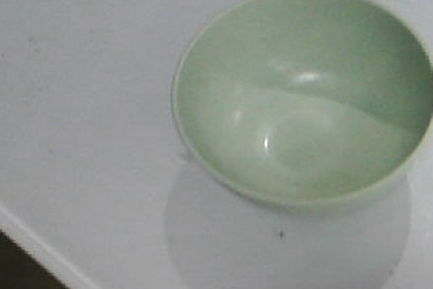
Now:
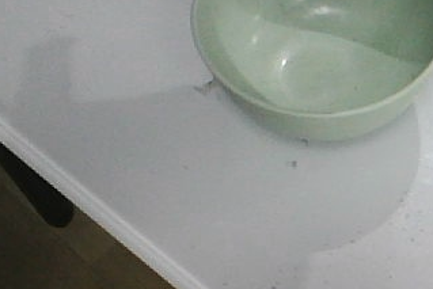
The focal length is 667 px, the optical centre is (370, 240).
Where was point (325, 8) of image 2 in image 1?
[312, 74]
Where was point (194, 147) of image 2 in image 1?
[180, 219]
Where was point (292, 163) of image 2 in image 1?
[279, 234]
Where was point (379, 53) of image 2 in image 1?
[368, 116]
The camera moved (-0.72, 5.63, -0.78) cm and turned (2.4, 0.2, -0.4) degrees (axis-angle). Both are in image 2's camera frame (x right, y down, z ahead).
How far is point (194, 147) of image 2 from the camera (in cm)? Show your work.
Same point in image 1: (180, 219)
Lens distortion: small
Without the rotation = (180, 219) rotated by (-2.4, -0.2, 0.4) degrees = (178, 246)
Parallax in y = 246 - 147 = 99 px
Pixels from centre = 246 - 240 = 6 px
Depth = (focal length * move down - pixels from centre * move ahead) / parallax = (667 * 5.63 - 6 * (-0.78)) / 99 = (3755.21 - (-4.68)) / 99 = 3759.89 / 99 = 38.0 cm
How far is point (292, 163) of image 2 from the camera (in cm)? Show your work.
Same point in image 1: (279, 234)
Lens distortion: small
Without the rotation = (279, 234) rotated by (-2.4, -0.2, 0.4) degrees = (277, 261)
Parallax in y = 261 - 163 = 98 px
Pixels from centre = 261 - 240 = 21 px
Depth = (focal length * move down - pixels from centre * move ahead) / parallax = (667 * 5.63 - 21 * (-0.78)) / 98 = (3755.21 - (-16.38)) / 98 = 3771.59 / 98 = 38.5 cm
